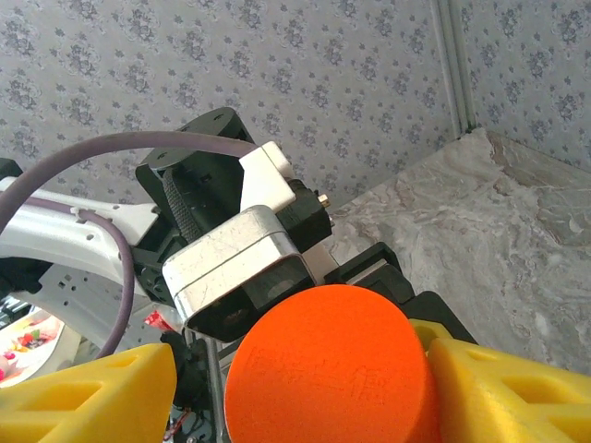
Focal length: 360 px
Between the spot at 71,221 and the round orange cap at 328,369, the one that comes first in depth is the round orange cap at 328,369.
The depth of the spot at 457,104 is 83.3 cm.
In this image, the depth of the spot at 369,399 is roughly 7.6 cm.
Seen from the camera, the spot at 18,251 lies at a depth of 30.0 cm.
Between the spot at 147,350 and the spot at 127,170, the greater distance from the camera belongs to the spot at 127,170.
